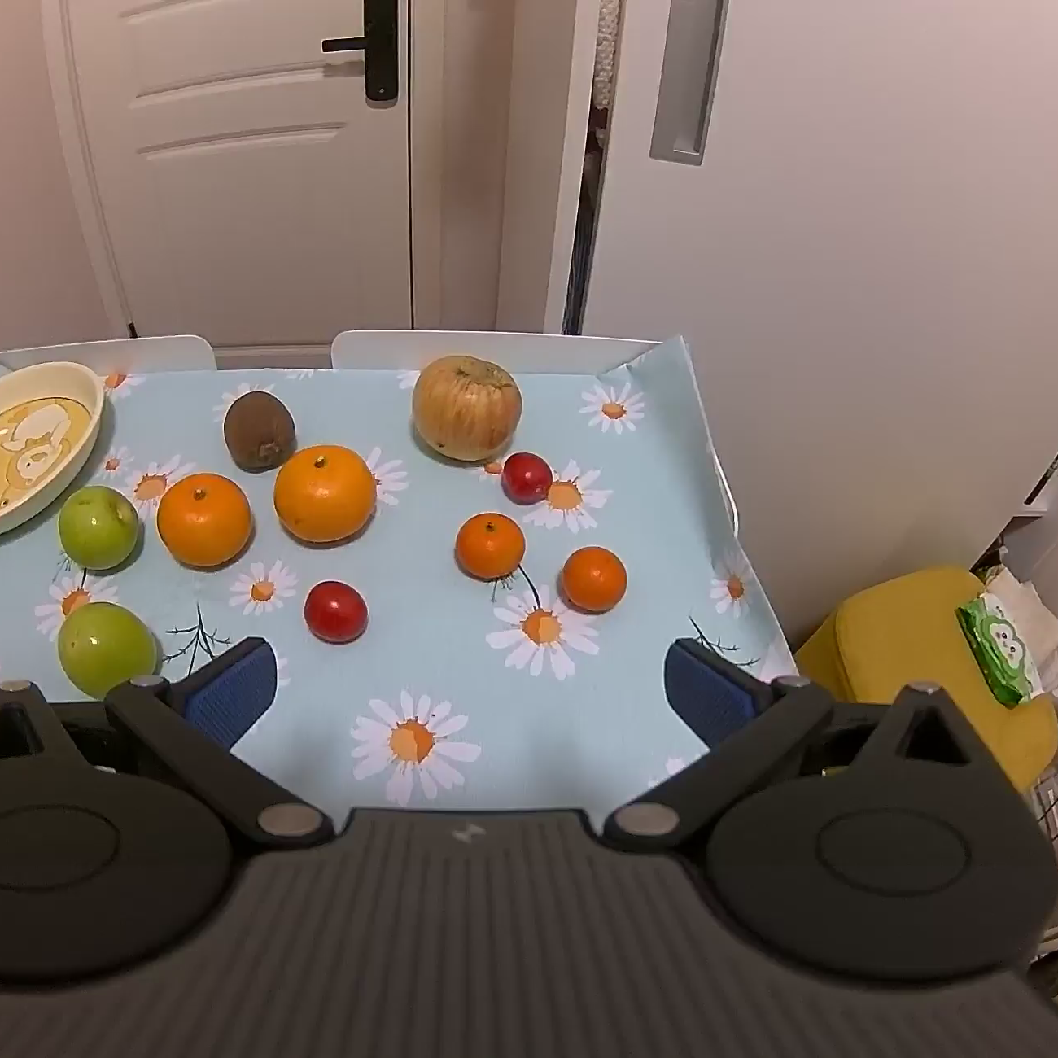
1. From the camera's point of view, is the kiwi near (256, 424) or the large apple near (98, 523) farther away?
Probably the kiwi.
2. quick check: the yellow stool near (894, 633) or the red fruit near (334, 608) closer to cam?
The red fruit, it seems.
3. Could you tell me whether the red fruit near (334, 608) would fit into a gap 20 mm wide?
Nope.
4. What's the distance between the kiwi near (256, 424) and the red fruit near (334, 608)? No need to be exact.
Looks like 15 cm.
